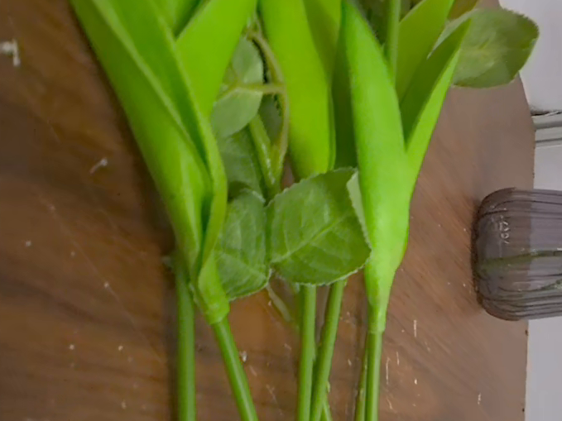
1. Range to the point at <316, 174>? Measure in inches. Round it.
7 in.
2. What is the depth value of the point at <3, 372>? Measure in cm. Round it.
12 cm.
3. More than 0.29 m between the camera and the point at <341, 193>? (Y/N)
N.
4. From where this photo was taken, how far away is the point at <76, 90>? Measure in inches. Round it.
6 in.
